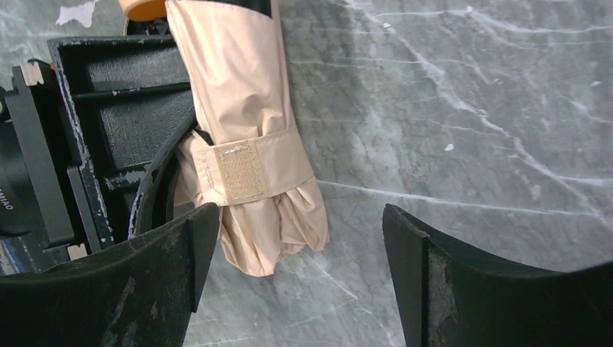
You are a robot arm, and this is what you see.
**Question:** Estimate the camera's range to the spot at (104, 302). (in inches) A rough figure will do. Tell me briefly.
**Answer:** The camera is separated from the spot at (104, 302) by 3 inches.

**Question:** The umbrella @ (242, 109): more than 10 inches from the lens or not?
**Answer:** nope

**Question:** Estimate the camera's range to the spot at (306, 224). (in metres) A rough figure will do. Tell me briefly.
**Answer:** The camera sees the spot at (306, 224) at a depth of 0.18 metres.

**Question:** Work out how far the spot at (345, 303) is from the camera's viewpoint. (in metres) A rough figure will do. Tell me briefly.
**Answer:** The spot at (345, 303) sits 0.23 metres from the camera.

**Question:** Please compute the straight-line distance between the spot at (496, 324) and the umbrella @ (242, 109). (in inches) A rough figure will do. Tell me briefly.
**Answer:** A string stretched from the spot at (496, 324) to the umbrella @ (242, 109) would measure 5 inches.

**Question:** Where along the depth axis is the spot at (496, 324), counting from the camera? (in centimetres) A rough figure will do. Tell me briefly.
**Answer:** Looking through the camera, the spot at (496, 324) is about 6 centimetres away.

